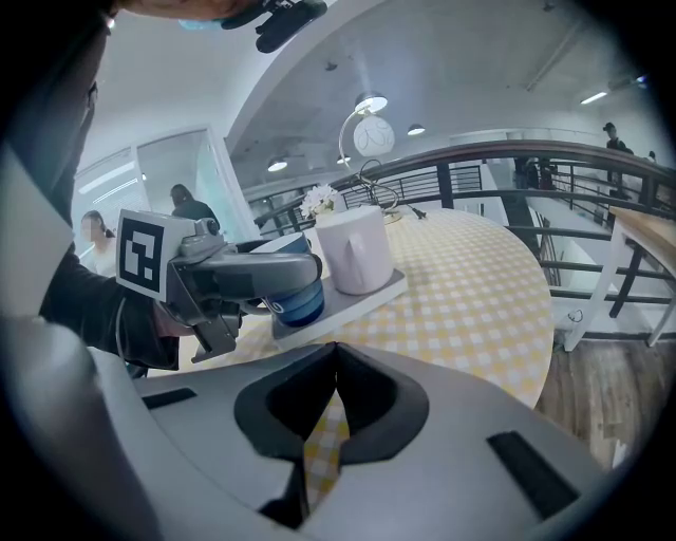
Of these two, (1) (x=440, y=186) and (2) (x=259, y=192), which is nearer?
(1) (x=440, y=186)

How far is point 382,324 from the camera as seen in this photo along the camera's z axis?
15.7 cm

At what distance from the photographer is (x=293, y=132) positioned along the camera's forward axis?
121.68 inches

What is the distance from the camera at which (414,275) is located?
0.708 ft

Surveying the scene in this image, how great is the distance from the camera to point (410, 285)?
0.199 meters

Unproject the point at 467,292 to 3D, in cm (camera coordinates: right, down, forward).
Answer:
(14.6, 2.7, 15.3)

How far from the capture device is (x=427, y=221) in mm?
417

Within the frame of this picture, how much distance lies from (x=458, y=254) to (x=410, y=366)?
0.232 m

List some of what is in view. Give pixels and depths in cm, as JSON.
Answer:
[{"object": "tray", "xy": [364, 300], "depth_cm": 17.4}]

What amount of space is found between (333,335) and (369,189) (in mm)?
534

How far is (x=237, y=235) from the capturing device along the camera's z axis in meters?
1.939

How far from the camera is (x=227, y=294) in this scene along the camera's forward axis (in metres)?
0.104

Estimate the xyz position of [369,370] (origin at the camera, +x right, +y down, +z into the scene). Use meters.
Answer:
(0.015, 0.052, 0.073)

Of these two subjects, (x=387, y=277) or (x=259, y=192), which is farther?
(x=259, y=192)

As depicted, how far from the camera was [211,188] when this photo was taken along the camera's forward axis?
5.918 feet

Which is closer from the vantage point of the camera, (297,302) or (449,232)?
(297,302)

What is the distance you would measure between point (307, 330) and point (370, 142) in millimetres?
512

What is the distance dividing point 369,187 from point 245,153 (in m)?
4.373
